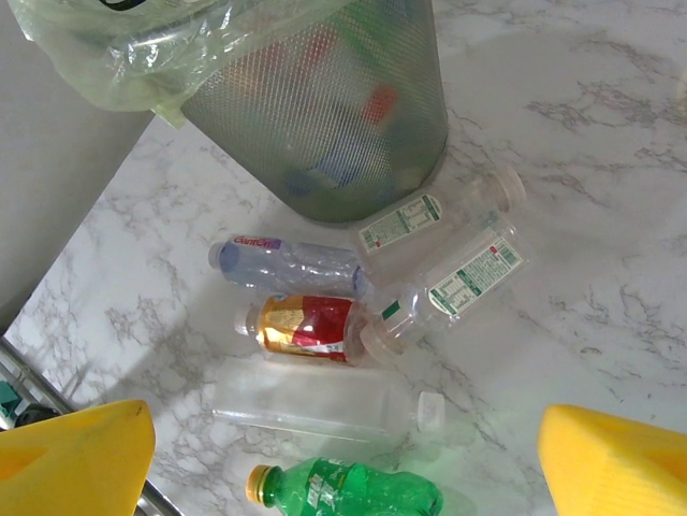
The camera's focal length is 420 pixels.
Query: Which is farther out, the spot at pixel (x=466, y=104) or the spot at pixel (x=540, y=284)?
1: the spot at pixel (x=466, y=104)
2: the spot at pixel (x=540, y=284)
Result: 1
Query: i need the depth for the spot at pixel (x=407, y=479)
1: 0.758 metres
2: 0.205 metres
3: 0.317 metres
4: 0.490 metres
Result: 3
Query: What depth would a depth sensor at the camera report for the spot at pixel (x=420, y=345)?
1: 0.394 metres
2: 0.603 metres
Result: 1
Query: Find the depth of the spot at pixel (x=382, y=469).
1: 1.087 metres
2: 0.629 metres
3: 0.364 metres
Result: 3
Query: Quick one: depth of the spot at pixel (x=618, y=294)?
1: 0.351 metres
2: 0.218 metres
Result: 1
